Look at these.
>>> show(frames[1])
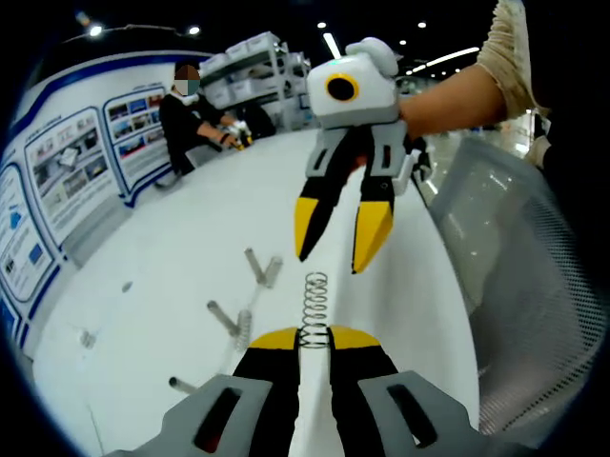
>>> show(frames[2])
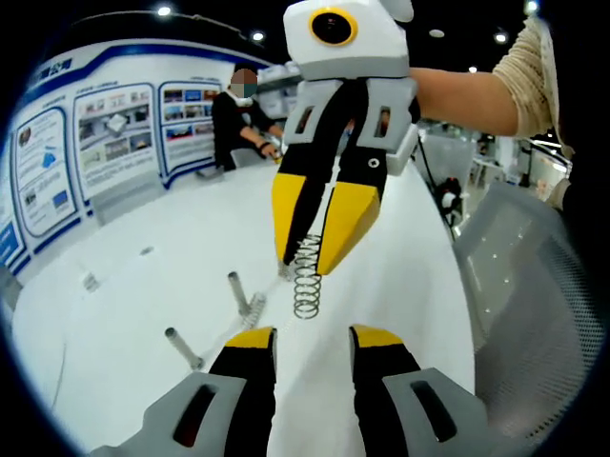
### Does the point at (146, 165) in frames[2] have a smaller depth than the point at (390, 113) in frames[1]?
no

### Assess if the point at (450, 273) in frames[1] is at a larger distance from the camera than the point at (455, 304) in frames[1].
yes

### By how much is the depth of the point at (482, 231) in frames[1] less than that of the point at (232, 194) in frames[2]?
50.2cm

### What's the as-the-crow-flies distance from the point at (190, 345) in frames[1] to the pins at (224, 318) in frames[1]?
about 7.9cm

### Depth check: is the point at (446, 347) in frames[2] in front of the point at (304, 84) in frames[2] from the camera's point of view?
no

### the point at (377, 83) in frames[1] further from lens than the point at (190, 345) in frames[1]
no

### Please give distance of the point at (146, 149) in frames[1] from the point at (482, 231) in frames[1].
about 266.7cm

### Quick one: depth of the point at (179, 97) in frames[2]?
about 154.6cm

